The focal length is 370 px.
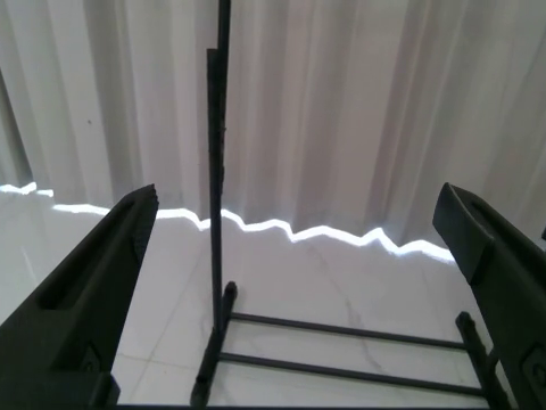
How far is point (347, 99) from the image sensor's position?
1.155 metres

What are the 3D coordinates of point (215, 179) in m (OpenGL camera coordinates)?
(-0.117, 0.052, -0.758)

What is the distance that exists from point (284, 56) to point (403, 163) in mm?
514

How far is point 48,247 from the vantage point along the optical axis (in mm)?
1251

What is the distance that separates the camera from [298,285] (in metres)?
1.221

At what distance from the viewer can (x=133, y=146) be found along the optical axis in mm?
1309

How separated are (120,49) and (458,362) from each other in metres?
1.364

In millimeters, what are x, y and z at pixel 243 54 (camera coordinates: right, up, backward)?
(-89, 464, -1139)

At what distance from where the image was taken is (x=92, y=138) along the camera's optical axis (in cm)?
127.8

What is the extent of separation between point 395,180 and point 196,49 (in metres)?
0.763

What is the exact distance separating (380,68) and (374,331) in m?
0.767

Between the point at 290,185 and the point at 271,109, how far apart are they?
0.261 m

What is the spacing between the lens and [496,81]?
3.467ft

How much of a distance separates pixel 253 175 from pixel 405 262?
626 mm

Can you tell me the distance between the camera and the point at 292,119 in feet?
3.934

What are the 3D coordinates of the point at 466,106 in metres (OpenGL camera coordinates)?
(0.572, 0.291, -1.098)

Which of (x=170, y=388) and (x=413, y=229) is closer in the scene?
(x=170, y=388)

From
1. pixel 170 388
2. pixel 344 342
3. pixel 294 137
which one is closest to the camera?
pixel 170 388

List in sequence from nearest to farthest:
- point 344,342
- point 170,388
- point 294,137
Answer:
point 170,388 < point 344,342 < point 294,137

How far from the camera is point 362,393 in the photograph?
0.917 meters

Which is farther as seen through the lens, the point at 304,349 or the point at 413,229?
the point at 413,229

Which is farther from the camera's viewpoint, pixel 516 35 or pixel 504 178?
pixel 504 178

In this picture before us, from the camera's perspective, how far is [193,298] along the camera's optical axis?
44.60 inches
